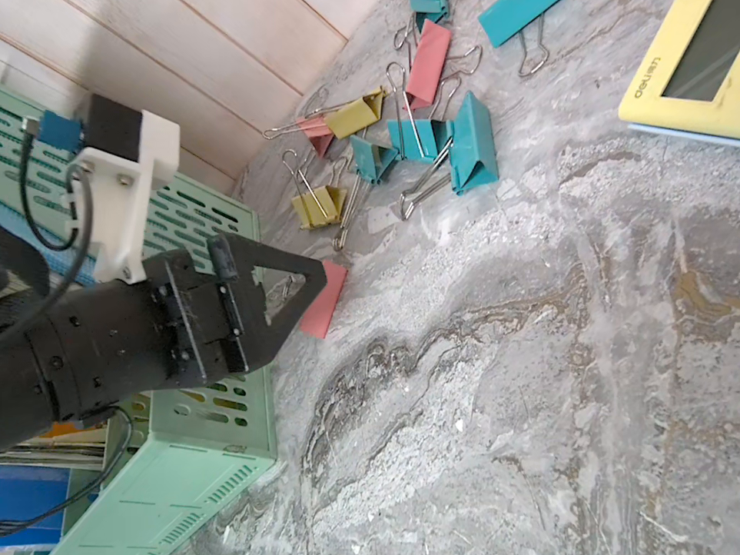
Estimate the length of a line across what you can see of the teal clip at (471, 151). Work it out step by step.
Real span ≈ 5.4 cm
Edge pixels: (465, 96), (476, 186)
Apparent span = sqrt((476 - 465)^2 + (186 - 96)^2) = 91 px
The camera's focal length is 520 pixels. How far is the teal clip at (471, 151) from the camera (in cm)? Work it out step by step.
Depth = focal length * real span / apparent span = 520 * 5.4 / 91 = 30.9 cm
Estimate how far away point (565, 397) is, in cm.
22.7
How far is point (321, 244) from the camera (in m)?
0.419
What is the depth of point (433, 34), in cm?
35.6
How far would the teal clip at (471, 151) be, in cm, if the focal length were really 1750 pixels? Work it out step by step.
Depth = focal length * real span / apparent span = 1750 * 5.4 / 91 = 103.8 cm
